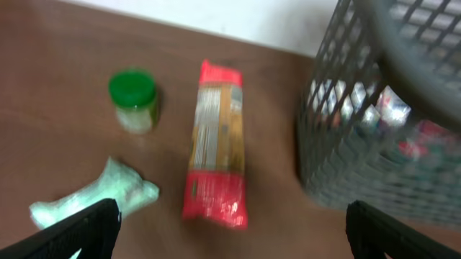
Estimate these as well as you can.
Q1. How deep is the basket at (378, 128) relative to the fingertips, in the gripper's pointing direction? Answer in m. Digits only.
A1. 0.112

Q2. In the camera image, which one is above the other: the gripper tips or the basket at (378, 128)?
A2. the basket at (378, 128)

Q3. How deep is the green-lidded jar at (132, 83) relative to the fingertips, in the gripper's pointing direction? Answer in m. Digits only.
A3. 0.272

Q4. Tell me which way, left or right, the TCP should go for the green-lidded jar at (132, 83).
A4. left

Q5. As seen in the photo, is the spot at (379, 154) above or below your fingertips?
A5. above

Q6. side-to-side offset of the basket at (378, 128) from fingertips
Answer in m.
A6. 0.128 right

